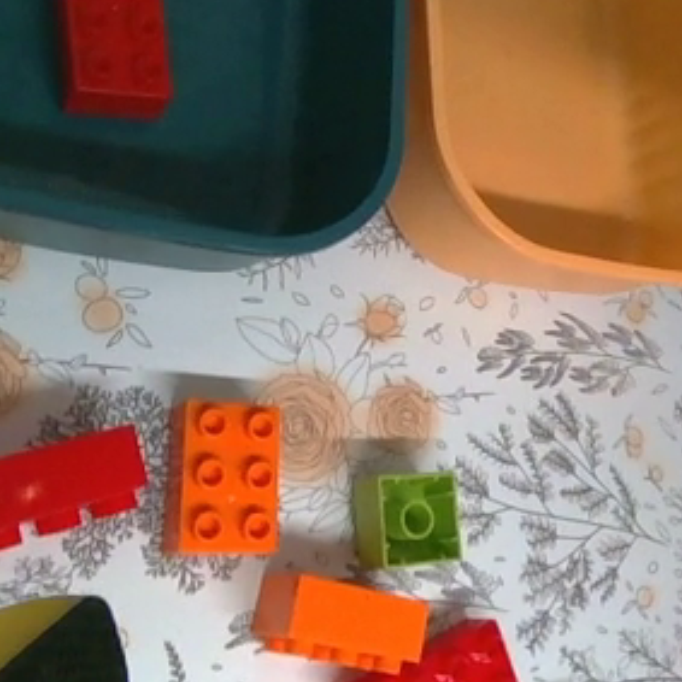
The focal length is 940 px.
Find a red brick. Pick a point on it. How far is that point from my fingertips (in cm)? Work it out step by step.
Where the fingertips would meet: pixel (498, 636), depth: about 9.4 cm
Red brick: pixel (112, 13), depth: about 31.2 cm
Ahead = object depth - fingertip depth = 31.2 - 9.4 = 21.8 cm
Right of the fingertips: about -12.5 cm
Down from the fingertips: about -12.8 cm
Distance = sqrt(ahead^2 + right^2 + down^2) = sqrt(21.8^2 + (-12.5)^2 + (-12.8)^2) = 28.2 cm
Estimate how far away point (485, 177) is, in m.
0.411
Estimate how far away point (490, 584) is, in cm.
36.4
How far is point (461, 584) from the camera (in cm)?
35.7
